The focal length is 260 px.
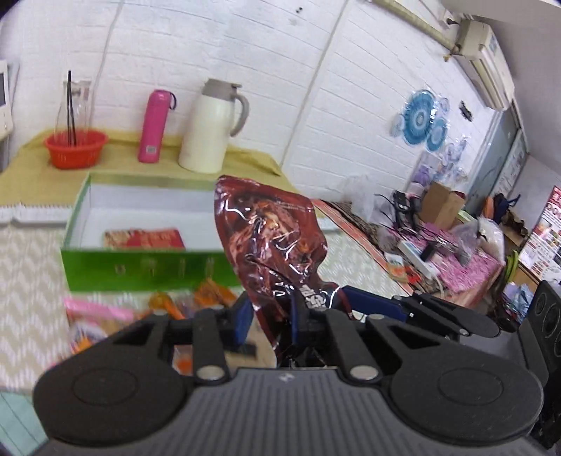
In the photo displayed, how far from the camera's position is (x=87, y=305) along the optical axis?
7.72 inches

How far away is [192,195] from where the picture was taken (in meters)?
0.462

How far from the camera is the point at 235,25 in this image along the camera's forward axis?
56.5cm

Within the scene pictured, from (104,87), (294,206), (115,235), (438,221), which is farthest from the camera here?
(438,221)

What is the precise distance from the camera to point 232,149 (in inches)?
31.13

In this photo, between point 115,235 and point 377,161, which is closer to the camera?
point 115,235

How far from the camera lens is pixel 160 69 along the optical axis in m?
0.550

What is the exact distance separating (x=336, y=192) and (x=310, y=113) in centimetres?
40.5

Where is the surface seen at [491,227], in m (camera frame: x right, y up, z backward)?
(1.484, 0.043, -1.496)

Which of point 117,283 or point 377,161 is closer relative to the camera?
point 117,283

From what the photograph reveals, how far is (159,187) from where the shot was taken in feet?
1.375

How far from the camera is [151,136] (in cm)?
58.7

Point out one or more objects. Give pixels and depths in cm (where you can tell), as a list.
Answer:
- dark red snack bag (273, 238): 17.4 cm
- red basket (75, 149): 40.7 cm
- glass carafe (75, 98)
- cream thermos jug (210, 130): 62.7 cm
- green box (140, 268): 26.1 cm
- pink bottle (154, 126): 57.6 cm

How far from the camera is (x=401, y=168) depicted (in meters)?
1.285

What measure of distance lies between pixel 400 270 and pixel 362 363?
0.769 m

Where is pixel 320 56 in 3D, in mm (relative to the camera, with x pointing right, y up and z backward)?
(109, 604, -742)

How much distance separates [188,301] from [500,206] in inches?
124.89

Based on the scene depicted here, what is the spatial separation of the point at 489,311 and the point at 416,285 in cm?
114.1
